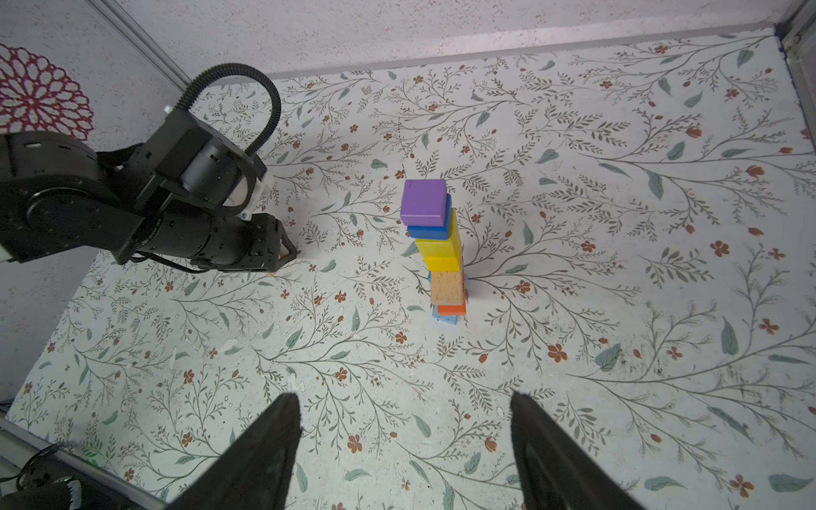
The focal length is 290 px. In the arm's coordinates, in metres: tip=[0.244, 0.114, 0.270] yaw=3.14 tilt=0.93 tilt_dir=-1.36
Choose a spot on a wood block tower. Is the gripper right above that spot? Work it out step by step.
Wood block tower: at (429, 211)
Going straight down, the gripper lands at: (465, 395)
Gap right in the picture ≈ 0.002 m
Gap up in the picture ≈ 0.111 m
Picture right, in the arm's axes = (cos(yaw), sin(yaw)) = (cos(3.14), sin(3.14)) = (-1.000, 0.002)
Picture up, in the arm's axes = (-sin(yaw), cos(yaw)) = (-0.002, -1.000)
Move = gap right · picture right + gap up · picture up = 0.002 · (-1.000, 0.002) + 0.111 · (-0.002, -1.000) = (-0.002, -0.111) m
Target = tip + move = (0.244, 0.114) + (-0.002, -0.111) = (0.242, 0.003) m
Distance to move = √((-0.002)² + (-0.111)²) = 0.111 m
Lined up (within 0.02 m)? 0.111 ≥ 0.02, so no
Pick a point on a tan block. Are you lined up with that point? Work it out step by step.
Tan block: at (446, 280)
Going straight down, the gripper lands at: (465, 395)
Gap right in the picture ≈ 0.000 m
Gap up in the picture ≈ 0.093 m
Picture right, in the arm's axes = (cos(yaw), sin(yaw)) = (cos(3.14), sin(3.14)) = (-1.000, 0.002)
Picture up, in the arm's axes = (-sin(yaw), cos(yaw)) = (-0.002, -1.000)
Move = gap right · picture right + gap up · picture up = 0.000 · (-1.000, 0.002) + 0.093 · (-0.002, -1.000) = (0.000, -0.093) m
Target = tip + move = (0.244, 0.114) + (0.000, -0.093) = (0.244, 0.021) m
Distance to move = √(0.000² + (-0.093)²) = 0.093 m
Lined up (within 0.02 m)? 0.093 ≥ 0.02, so no
